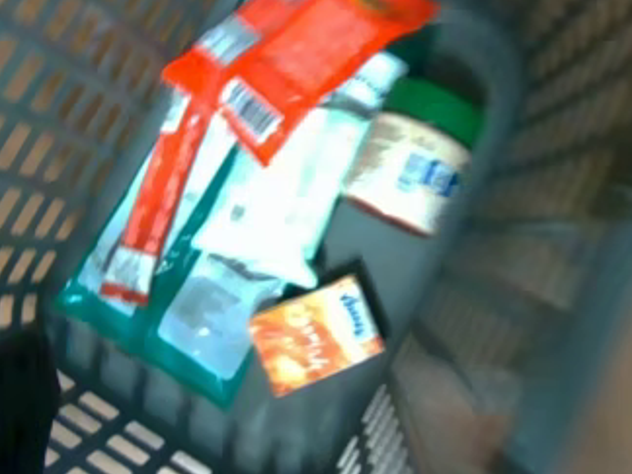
Best lateral move for the gripper to line up with the green-lidded jar: right.
For the green-lidded jar versus the ribbed green lid in the camera frame, the vertical direction is down.
To avoid the ribbed green lid, the gripper should sidestep left.
